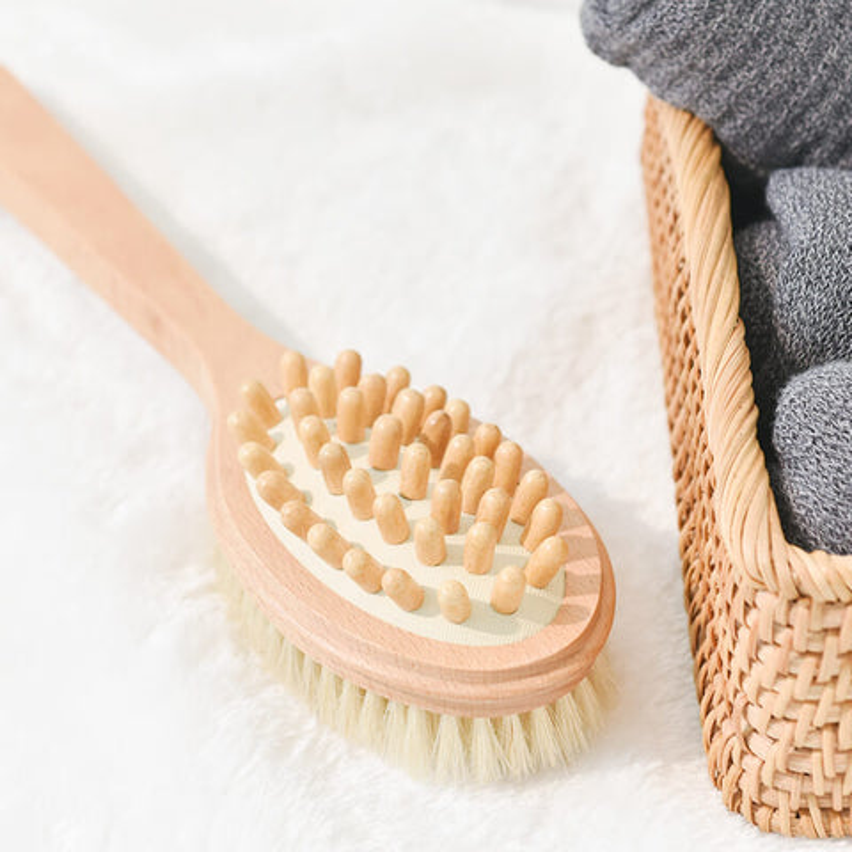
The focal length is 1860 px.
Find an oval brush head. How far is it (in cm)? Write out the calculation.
Pixel: (426, 574)
Endpoints: (281, 361), (558, 762)
Span in the image = sqrt((558 - 281)^2 + (762 - 361)^2) = 487 px
Physical span: about 11.2 cm
Distance from the camera = focal length * physical span / span in the image = 1860 * 11.2 / 487 = 42.8 cm
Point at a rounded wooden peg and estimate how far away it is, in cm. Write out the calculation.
Pixel: (528, 496)
Endpoints: (515, 522), (542, 471)
Span in the image = sqrt((542 - 515)^2 + (522 - 471)^2) = 58 px
Physical span: about 1.4 cm
Distance from the camera = focal length * physical span / span in the image = 1860 * 1.4 / 58 = 44.9 cm
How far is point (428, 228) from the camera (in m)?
0.57
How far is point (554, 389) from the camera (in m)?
0.52
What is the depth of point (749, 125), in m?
0.47
